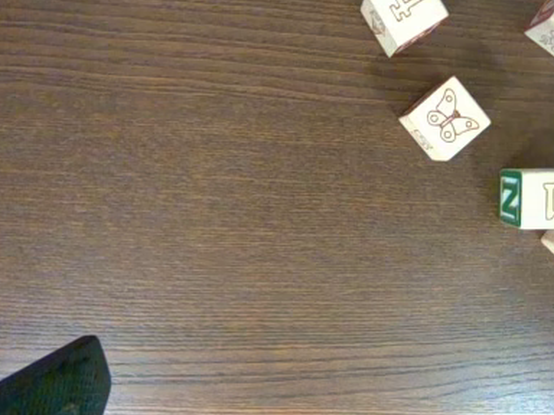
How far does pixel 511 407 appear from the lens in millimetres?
265

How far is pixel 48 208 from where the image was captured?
0.895 feet

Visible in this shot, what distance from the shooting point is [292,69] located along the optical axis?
0.834 ft

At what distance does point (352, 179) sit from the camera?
0.847 feet

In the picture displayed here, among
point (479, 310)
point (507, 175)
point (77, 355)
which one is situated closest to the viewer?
point (77, 355)

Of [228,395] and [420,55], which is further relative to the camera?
[228,395]

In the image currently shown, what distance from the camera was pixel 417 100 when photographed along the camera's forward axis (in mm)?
250

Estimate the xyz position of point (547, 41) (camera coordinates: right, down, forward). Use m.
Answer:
(0.145, -0.089, 0.230)

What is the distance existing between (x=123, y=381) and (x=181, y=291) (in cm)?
6.2

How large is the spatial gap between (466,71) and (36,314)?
0.901 ft

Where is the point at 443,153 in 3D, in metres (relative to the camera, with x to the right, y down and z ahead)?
(0.083, -0.027, 0.223)

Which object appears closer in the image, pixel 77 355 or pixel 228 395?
pixel 77 355

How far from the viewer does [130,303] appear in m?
0.275

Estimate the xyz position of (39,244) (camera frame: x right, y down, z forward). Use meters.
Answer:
(-0.128, 0.020, 0.276)

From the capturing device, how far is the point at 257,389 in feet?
0.904

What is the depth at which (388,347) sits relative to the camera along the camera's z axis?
267mm

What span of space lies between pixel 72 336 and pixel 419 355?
0.196m

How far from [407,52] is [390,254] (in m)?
0.113

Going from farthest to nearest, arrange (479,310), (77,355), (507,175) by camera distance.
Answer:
(479,310)
(507,175)
(77,355)

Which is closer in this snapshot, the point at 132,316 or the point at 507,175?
the point at 507,175

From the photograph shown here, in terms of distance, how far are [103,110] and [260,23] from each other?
0.097 m

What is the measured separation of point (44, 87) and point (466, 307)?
264 mm

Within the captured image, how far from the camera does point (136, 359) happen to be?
279 mm
